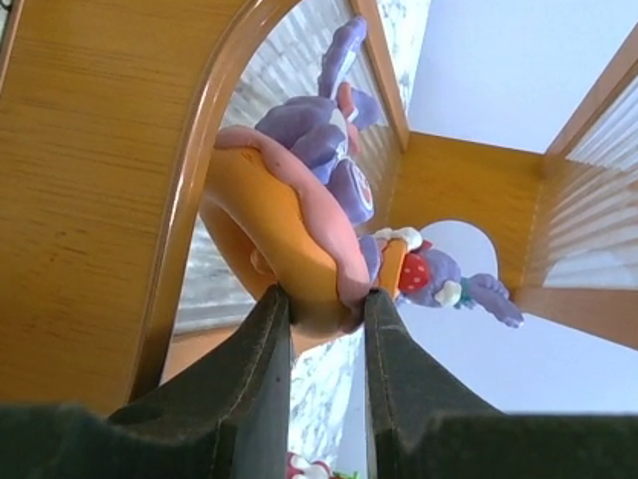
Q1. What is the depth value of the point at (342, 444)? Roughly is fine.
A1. 74 cm

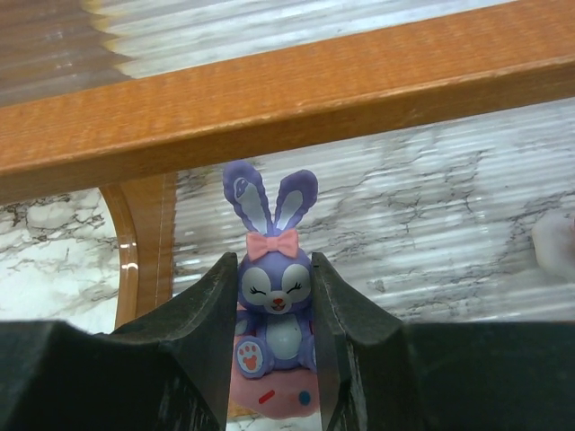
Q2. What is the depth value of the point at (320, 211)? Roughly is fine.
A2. 23 cm

